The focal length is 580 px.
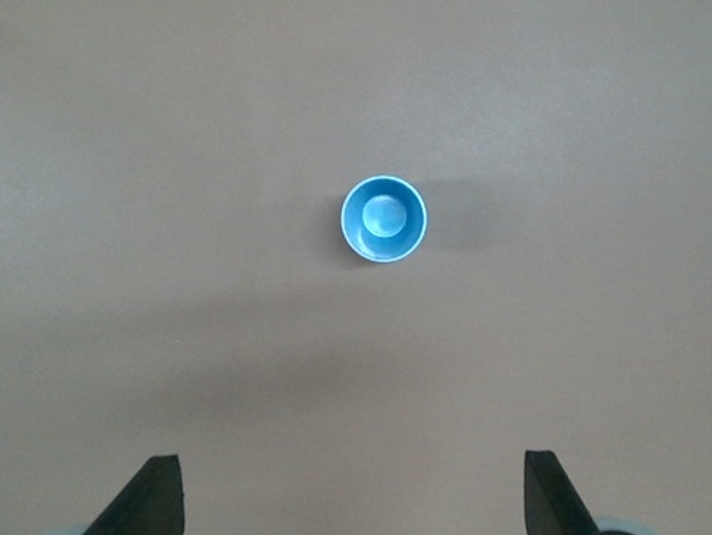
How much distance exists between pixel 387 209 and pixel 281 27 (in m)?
0.23

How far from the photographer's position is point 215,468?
682mm

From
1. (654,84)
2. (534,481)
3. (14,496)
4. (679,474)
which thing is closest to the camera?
(534,481)

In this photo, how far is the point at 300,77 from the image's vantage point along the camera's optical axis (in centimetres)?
62.0

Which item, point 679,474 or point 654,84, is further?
point 679,474

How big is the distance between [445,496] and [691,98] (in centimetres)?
51.7

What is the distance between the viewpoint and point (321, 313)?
0.65 m

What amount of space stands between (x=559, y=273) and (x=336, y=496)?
35.9cm

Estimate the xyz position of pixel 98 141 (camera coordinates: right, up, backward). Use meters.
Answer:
(-0.281, 0.138, -0.645)

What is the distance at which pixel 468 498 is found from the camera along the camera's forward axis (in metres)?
0.66

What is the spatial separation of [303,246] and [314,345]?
0.366 feet

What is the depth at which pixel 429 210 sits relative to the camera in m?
0.63

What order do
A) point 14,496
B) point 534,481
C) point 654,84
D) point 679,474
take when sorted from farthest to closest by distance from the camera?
point 14,496, point 679,474, point 654,84, point 534,481

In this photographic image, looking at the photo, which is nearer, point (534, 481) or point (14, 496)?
point (534, 481)

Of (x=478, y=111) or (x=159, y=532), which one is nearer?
(x=159, y=532)

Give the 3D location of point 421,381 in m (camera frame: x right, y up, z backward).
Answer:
(0.075, -0.128, -0.652)

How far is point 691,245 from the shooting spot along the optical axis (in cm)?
60.9

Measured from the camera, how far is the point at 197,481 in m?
0.69

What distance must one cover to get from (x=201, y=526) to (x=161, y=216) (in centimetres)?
36.2

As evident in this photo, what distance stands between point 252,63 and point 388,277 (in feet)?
0.90

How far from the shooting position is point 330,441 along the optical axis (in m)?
0.67

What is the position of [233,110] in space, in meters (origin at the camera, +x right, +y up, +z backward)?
(-0.132, 0.170, -0.630)

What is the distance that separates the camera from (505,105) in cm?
60.6
